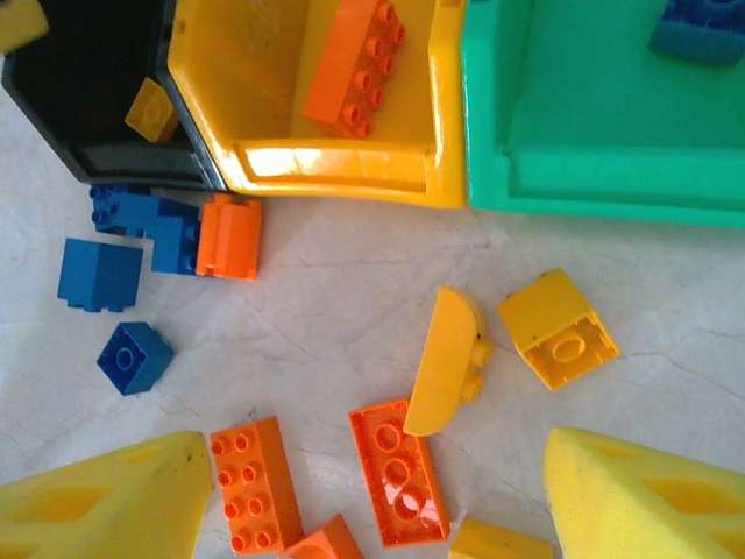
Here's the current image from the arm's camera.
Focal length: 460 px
After swapping the square yellow brick at (557, 332) with the smooth-sided orange brick at (262, 512), is the square yellow brick at (557, 332) on the left or right side of the smooth-sided orange brick at (262, 512), as seen by the camera?
[A] right [B] left
B
Should a hand pushing the square yellow brick at (557, 332) toward the gripper rest on its right side, camera's view?
[A] no [B] yes
B
If the robot shifts sideways to the camera's right, does it go away from or toward the glossy yellow-orange plastic bin at (245, 57)?
[A] away from [B] toward
A
Which half of the photo could be discarded by mistake without losing the part of the glossy yellow-orange plastic bin at (245, 57), left or right?
[A] right [B] left
A
